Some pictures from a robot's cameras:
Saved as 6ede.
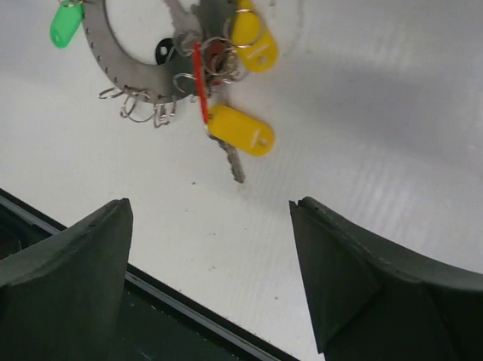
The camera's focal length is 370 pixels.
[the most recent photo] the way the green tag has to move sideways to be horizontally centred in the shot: right.
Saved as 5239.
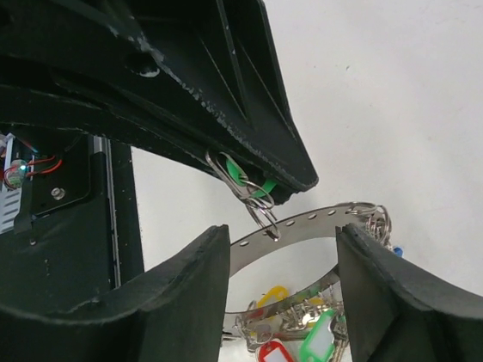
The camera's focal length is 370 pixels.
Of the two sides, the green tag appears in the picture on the right.
